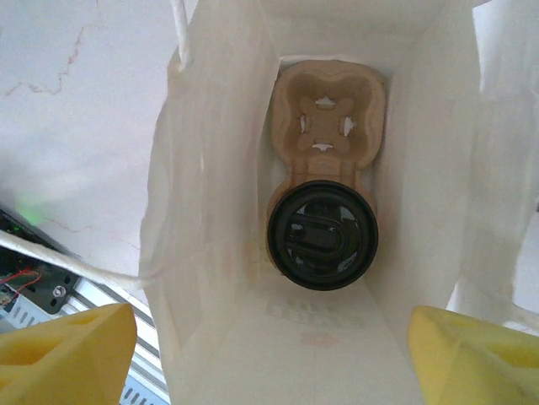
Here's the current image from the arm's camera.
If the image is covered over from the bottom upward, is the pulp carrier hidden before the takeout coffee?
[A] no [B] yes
[A] no
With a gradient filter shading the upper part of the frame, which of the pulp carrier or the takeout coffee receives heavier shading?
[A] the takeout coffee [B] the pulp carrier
[B] the pulp carrier
